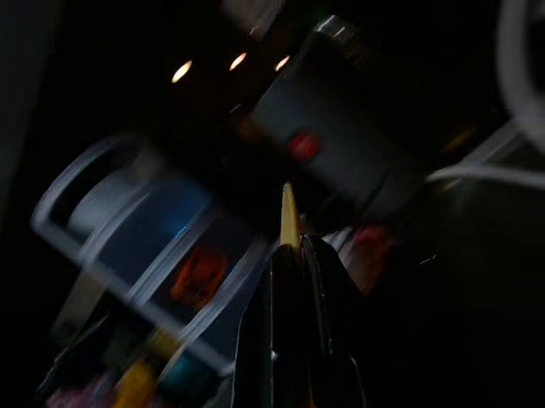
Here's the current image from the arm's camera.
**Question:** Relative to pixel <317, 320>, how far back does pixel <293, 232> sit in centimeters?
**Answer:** 4.2 cm

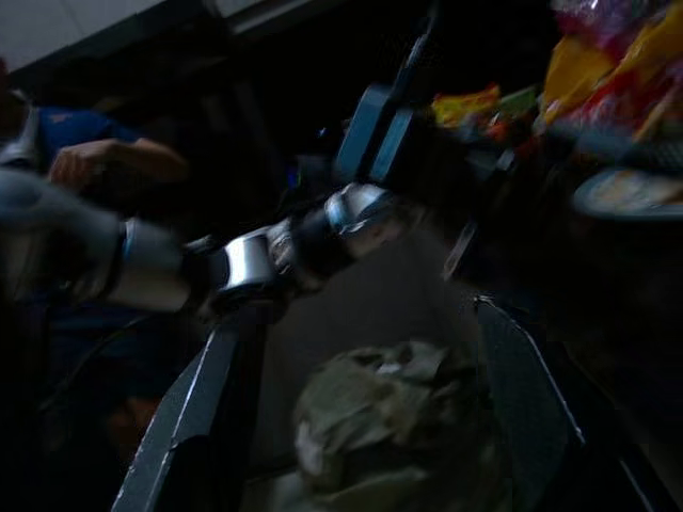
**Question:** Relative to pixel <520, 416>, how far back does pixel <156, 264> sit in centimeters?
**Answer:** 22.6 cm

